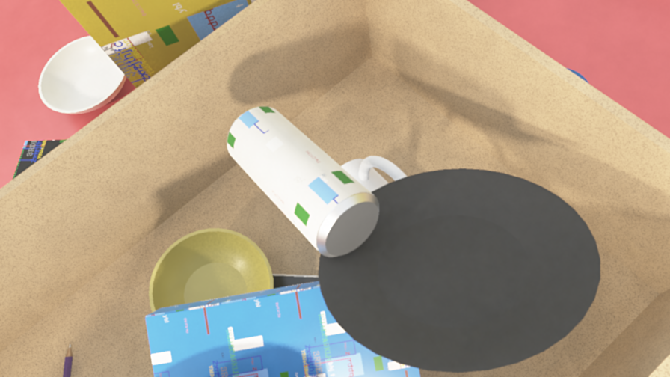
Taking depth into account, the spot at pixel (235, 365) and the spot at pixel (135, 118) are 9 in apart.
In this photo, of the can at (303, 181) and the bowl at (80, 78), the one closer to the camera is the can.
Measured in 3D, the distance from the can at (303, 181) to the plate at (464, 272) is 5 in.
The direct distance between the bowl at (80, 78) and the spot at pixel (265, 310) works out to 19 in.
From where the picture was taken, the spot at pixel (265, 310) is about 14 in away.
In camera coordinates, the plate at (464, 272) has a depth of 13 in.
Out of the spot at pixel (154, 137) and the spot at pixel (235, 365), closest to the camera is the spot at pixel (235, 365).
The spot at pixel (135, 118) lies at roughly 17 in from the camera.
